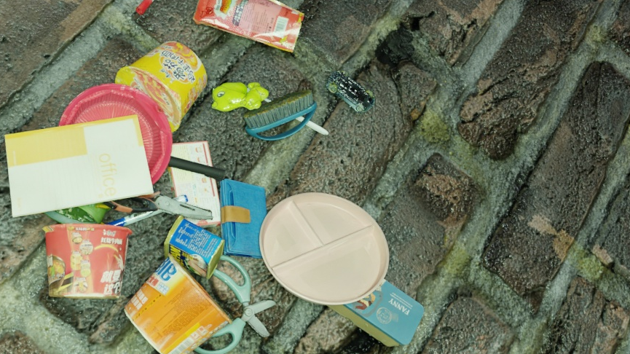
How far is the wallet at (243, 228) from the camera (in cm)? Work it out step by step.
Opposite edges: (241, 181), (241, 255)
Physical size parallel to the image plane ≈ 13.0 cm
Size in the image = 255 - 181 = 74 px
Focal length ≈ 670 px
Distance = focal length · physical size / size in the image = 670 · 13.0 / 74 = 117.7 cm
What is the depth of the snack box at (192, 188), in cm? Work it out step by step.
Opposite edges: (186, 142), (203, 226)
Physical size parallel to the image plane ≈ 15.3 cm
Size in the image = √((203 - 186)² + (226 - 142)²) = 86 px
Distance = focal length · physical size / size in the image = 670 · 15.3 / 86 = 119.2 cm
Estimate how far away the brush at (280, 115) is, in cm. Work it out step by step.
Opposite edges: (247, 133), (316, 103)
Physical size parallel to the image plane ≈ 14.1 cm
Size in the image = √((316 - 247)² + (133 - 103)²) = 75 px
Distance = focal length · physical size / size in the image = 670 · 14.1 / 75 = 126.0 cm
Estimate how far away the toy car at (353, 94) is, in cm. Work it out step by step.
Opposite edges: (329, 75), (371, 107)
Physical size parallel to the image plane ≈ 10.6 cm
Size in the image = √((371 - 329)² + (107 - 75)²) = 53 px
Distance = focal length · physical size / size in the image = 670 · 10.6 / 53 = 134.0 cm
